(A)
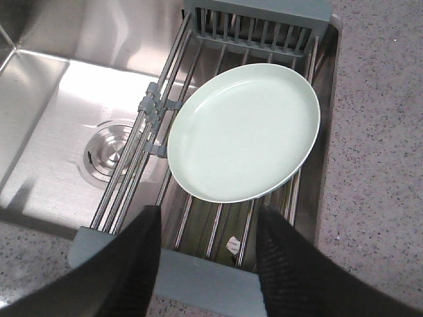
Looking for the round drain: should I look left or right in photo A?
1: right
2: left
2: left
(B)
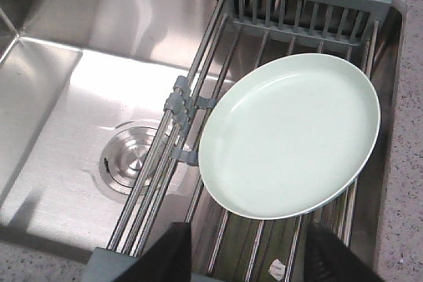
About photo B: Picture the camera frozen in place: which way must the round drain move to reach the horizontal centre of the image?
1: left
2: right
2: right
